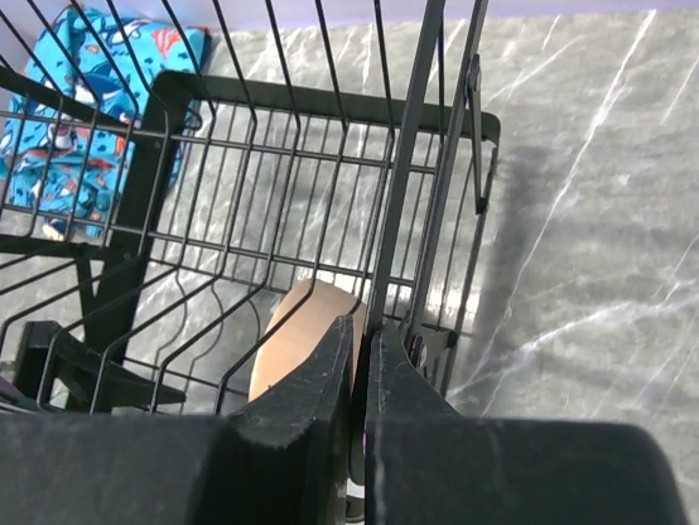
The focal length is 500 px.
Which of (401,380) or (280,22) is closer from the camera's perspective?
(401,380)

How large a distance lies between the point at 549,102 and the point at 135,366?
0.488 m

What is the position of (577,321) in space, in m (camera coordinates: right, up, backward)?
(0.165, -0.043, -0.349)

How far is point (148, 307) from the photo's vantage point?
559 millimetres

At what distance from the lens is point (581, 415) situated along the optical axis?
338mm

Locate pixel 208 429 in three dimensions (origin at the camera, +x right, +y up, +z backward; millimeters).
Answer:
(-10, -12, -35)

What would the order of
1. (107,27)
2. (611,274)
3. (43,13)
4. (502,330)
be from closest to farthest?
(611,274), (502,330), (107,27), (43,13)

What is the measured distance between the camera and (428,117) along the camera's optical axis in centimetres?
38.3

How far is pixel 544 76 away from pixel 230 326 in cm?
36.4

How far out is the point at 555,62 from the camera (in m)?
0.385

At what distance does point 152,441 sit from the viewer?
34 millimetres

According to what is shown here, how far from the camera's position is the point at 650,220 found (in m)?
0.337

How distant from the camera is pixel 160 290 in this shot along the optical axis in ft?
1.814

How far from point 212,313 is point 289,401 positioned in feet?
1.468

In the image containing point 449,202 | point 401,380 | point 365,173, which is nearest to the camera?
point 401,380

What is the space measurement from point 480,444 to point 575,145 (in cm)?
38.7

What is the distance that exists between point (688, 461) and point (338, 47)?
1.476 feet

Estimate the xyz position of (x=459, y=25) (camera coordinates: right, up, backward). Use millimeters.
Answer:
(96, 206, -428)

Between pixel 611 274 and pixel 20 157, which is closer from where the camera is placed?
pixel 611 274

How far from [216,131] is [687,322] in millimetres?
467

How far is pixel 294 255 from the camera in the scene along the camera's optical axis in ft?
1.559

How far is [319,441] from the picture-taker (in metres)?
0.065

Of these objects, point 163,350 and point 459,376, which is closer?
point 459,376
